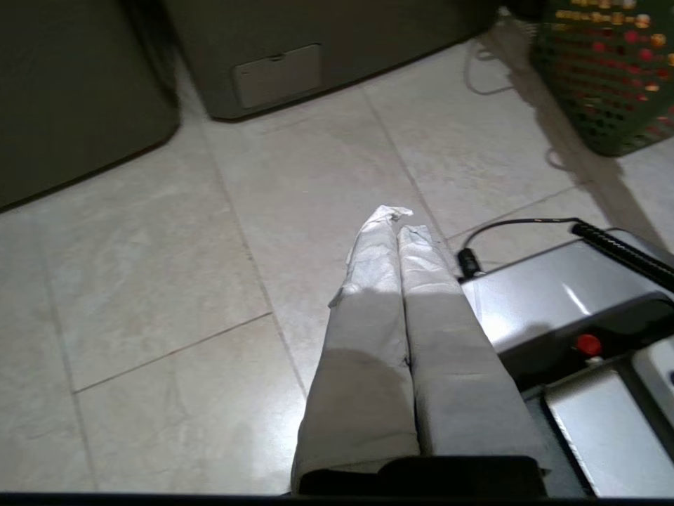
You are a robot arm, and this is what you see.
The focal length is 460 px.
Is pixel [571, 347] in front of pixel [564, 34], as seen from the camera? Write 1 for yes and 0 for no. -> 1
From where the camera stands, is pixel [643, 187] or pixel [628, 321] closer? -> Pixel [628, 321].
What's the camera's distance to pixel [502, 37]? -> Around 1042 millimetres.
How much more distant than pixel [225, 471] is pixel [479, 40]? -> Around 313 millimetres.
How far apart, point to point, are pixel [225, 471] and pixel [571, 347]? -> Around 550 millimetres.
